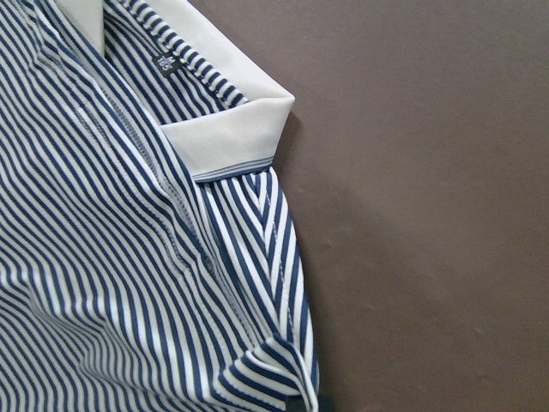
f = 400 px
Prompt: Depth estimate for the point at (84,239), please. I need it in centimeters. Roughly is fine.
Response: 23 cm, roughly.

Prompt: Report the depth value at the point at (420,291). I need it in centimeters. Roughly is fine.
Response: The camera is 22 cm from the point at (420,291).

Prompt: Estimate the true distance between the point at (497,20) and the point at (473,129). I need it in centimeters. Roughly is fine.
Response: Somewhere around 6 cm.

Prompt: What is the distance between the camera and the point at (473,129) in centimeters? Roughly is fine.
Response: It's 22 cm away.

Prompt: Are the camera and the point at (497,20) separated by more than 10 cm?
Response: yes

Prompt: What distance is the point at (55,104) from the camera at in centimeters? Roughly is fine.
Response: Close to 24 cm.

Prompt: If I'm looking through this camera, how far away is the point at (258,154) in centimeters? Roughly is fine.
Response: About 22 cm from the camera.

